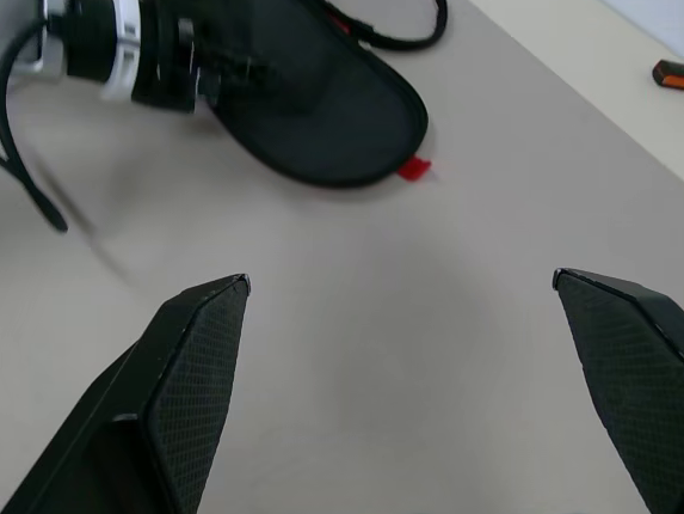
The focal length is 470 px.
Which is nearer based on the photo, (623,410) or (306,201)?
(623,410)

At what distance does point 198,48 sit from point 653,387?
28.5 cm

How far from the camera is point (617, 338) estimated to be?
0.080 meters

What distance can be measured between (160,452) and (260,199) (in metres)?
0.250

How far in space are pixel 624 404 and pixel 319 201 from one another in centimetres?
24.9

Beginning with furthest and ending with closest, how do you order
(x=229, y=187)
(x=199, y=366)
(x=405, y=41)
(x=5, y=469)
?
(x=405, y=41), (x=229, y=187), (x=5, y=469), (x=199, y=366)

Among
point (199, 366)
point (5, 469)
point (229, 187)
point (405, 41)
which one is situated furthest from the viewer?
point (405, 41)

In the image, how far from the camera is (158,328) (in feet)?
0.245

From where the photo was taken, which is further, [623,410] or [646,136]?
[646,136]

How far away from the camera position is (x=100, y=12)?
0.248 m

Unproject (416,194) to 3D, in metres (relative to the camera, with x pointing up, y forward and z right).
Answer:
(0.045, 0.331, 0.052)

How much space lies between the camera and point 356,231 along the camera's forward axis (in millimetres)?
304

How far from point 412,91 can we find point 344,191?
0.400 ft

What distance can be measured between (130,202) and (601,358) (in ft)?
0.882

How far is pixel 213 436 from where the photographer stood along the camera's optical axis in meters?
0.082

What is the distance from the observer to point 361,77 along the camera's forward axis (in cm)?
37.7

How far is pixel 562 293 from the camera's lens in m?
0.102

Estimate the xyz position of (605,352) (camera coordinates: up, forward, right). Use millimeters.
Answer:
(-17, 84, 48)

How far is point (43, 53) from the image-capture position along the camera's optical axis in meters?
0.244

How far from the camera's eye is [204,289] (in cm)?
9.0

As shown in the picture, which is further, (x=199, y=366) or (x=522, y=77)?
(x=522, y=77)

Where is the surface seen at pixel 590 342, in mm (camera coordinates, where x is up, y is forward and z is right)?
(-16, 90, 48)

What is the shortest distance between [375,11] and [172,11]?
24.2 centimetres
